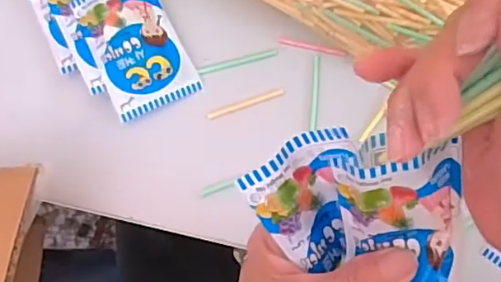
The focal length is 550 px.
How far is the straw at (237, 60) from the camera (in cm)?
43.1
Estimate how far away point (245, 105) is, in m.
0.415
